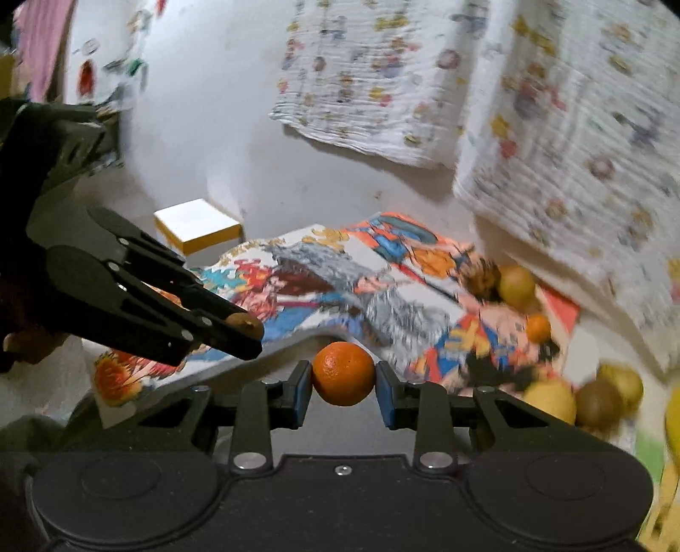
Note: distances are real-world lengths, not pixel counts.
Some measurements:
From point (212, 240) to point (511, 47) it is 97 cm.
In this photo, of point (228, 220) and point (120, 106), the more distant one is point (120, 106).
The z-distance from the camera to point (492, 370) is 29 cm.
From the look of it, point (217, 181) is 108 cm from the camera.
Measured from the camera, point (520, 80) is 29 cm away.
